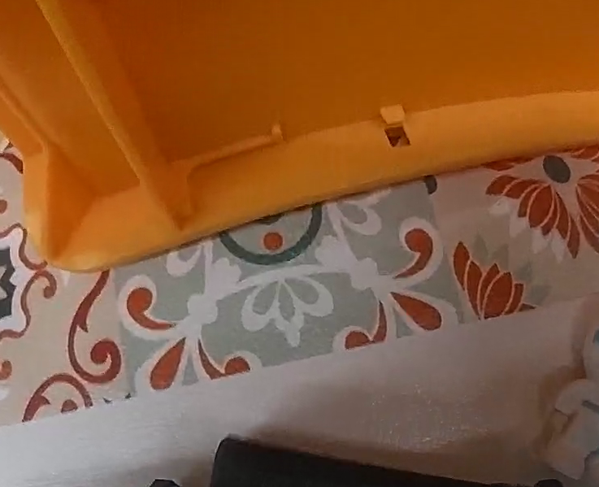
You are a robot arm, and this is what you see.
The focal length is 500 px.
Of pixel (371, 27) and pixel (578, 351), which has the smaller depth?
Pixel (371, 27).

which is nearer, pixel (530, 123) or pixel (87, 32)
Pixel (87, 32).

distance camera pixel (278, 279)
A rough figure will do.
13 centimetres.

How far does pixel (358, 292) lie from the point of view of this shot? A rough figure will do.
13 centimetres.

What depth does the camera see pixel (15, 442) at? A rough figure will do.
12 centimetres.

